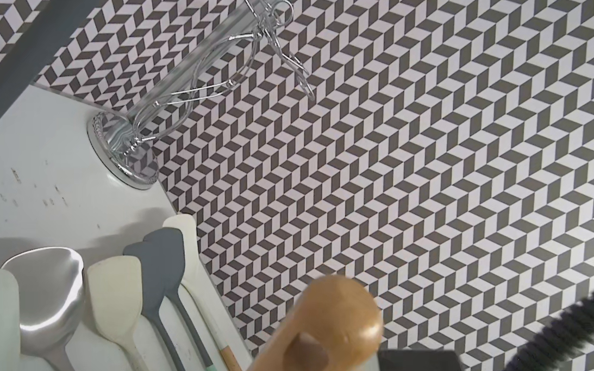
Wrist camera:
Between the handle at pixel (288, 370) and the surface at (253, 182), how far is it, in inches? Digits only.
26.1
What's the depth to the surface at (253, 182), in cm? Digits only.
75.7
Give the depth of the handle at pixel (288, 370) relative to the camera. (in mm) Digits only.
101
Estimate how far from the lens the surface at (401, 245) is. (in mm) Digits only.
698
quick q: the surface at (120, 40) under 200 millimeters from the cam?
No.
